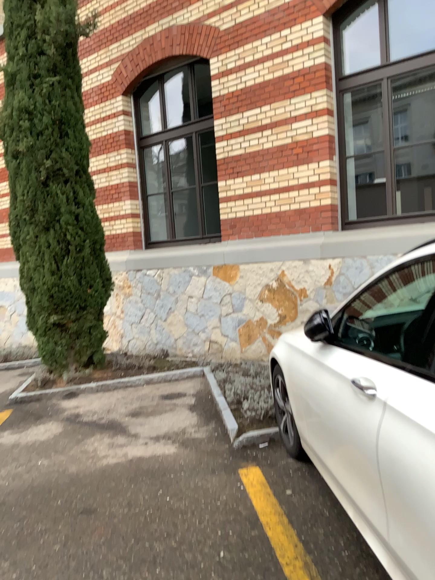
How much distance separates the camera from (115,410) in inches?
192

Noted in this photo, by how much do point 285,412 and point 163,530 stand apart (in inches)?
42.8

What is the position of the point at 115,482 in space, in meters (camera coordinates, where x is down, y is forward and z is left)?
(1.35, 3.26, 0.69)

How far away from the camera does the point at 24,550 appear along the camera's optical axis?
8.40 ft

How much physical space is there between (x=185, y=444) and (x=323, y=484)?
51.7 inches

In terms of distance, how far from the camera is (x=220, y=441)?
3816 mm

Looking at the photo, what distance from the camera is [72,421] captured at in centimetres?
463

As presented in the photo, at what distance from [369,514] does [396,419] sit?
56cm

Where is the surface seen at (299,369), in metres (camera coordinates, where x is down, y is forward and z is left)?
(0.50, 2.78, -0.48)

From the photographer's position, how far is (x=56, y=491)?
3.21m

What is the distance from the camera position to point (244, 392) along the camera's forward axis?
437 centimetres

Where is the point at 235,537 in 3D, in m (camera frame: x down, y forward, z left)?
(1.32, 2.51, -0.10)

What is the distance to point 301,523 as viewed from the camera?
101 inches

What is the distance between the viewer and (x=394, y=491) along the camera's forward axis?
1518 mm

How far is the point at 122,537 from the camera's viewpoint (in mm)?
2604
